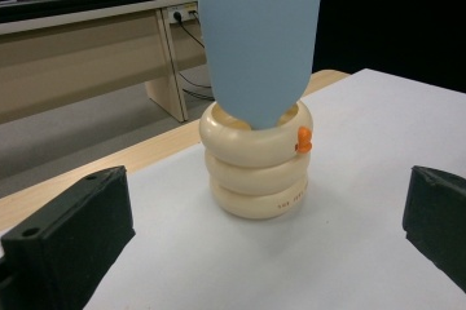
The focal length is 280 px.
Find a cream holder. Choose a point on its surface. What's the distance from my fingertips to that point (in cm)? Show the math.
Where the fingertips would meet: at (270, 171), depth ~ 11.2 cm
Cream holder: at (256, 159), depth ~ 22.2 cm
Forward = object depth - fingertip depth = 22.2 - 11.2 = 11.0 cm
Right of the fingertips ~ 0.0 cm
Down from the fingertips ~ -0.3 cm
Total distance = sqrt(forward**2 + right**2 + down**2) = sqrt(11.0**2 + 0.0**2 + (-0.3)**2) = 11.0 cm
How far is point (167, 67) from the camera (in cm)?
168.8
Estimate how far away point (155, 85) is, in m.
2.01
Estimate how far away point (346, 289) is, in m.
0.21
